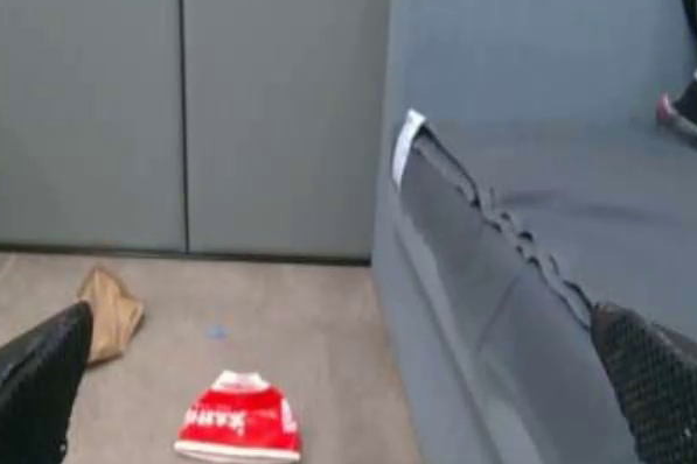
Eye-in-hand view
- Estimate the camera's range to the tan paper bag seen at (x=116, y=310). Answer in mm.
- about 1032 mm
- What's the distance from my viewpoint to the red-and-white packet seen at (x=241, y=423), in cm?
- about 80.7 cm
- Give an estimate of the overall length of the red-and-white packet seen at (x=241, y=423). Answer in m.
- about 0.155 m
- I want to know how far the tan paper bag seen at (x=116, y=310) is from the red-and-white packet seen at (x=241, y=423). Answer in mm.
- about 351 mm
